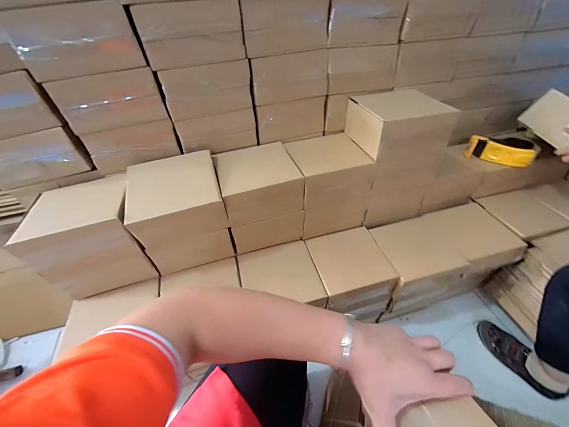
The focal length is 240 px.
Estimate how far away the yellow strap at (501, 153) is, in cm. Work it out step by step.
Edge pixels: (467, 144), (536, 156)
Real size ≈ 22.9 cm
Size in the image = √((536 - 467)² + (156 - 144)²) = 70 px
Depth = focal length × real size / size in the image = 240 × 22.9 / 70 = 78.5 cm
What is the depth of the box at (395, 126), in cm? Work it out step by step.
Edge pixels: (344, 130), (459, 115)
Real size ≈ 31.5 cm
Size in the image = √((459 - 344)² + (130 - 115)²) = 116 px
Depth = focal length × real size / size in the image = 240 × 31.5 / 116 = 65.2 cm
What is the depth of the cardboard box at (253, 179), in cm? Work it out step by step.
Edge pixels: (221, 196), (304, 177)
Real size ≈ 22.8 cm
Size in the image = √((304 - 221)² + (196 - 177)²) = 85 px
Depth = focal length × real size / size in the image = 240 × 22.8 / 85 = 64.4 cm
